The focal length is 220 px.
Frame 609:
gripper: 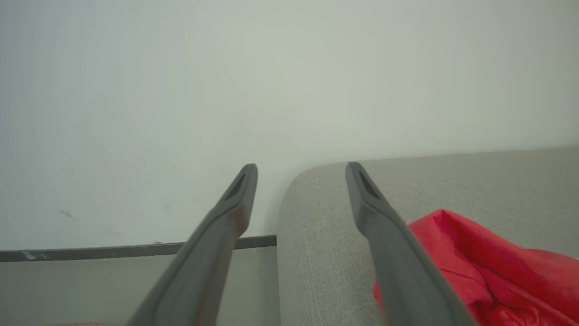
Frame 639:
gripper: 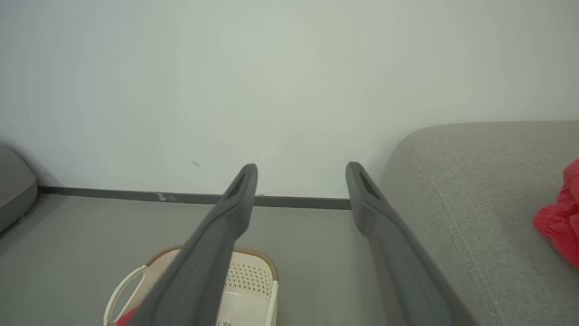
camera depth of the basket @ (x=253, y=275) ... 19 in
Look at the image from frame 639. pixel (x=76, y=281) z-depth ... 24 in
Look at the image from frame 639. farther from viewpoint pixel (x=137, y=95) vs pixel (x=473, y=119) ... pixel (x=137, y=95)
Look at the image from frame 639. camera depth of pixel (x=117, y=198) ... 34 in
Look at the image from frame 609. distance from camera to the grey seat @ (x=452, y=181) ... 14 in
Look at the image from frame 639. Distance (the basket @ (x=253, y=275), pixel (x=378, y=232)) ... 20 in
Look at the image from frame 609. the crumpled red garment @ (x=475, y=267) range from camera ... 6 in
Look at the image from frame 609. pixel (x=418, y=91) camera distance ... 17 in
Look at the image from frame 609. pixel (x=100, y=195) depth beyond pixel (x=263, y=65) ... 5 in
